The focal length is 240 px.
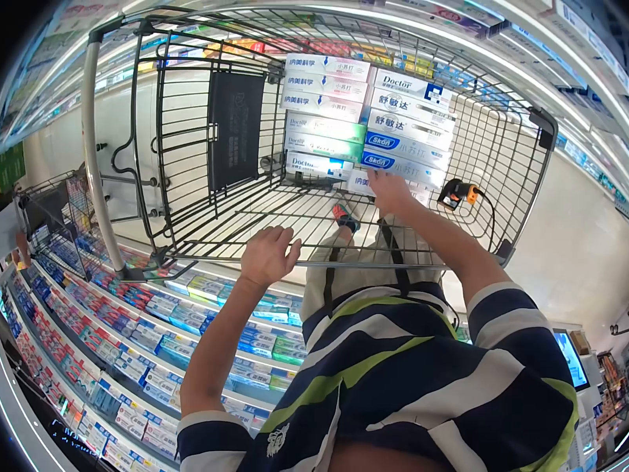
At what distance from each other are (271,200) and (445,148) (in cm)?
50.7

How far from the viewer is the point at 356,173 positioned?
57.5 centimetres

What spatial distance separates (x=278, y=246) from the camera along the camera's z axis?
1.347 feet

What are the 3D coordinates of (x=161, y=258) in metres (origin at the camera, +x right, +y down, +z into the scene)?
(-0.314, 0.040, 0.419)

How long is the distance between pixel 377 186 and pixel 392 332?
0.340m

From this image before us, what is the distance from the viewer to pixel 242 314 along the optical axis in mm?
371

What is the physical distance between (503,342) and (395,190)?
0.390 metres

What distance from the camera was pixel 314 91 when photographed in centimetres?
55.8

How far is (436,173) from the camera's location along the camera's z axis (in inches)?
23.25

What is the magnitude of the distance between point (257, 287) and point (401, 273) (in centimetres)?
28.8

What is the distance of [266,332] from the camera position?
137.6 cm

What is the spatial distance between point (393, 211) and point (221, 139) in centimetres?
39.8

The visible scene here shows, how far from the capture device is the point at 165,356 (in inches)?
43.84

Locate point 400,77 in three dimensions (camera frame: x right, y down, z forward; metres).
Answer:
(0.214, -0.422, 0.505)

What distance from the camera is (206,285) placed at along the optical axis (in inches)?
62.87

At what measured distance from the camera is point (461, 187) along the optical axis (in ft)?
1.881

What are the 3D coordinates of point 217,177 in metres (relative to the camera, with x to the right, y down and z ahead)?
(-0.214, -0.132, 0.494)
